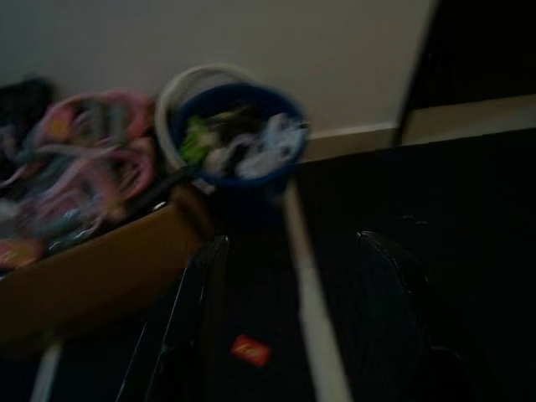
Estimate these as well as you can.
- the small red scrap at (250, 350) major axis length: 3.4 inches
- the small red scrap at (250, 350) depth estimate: 30.0 inches
